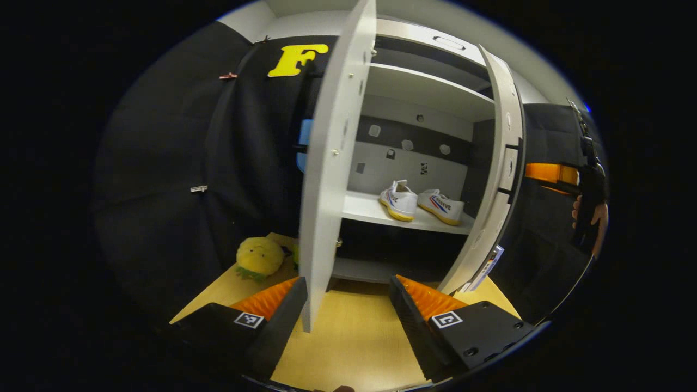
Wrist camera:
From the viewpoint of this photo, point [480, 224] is 25.4 centimetres away.
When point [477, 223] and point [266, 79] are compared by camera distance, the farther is point [266, 79].
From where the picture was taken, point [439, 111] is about 55.6 centimetres away.
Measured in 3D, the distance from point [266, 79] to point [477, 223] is 108.9 centimetres.
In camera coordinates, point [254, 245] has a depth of 50.1 centimetres.
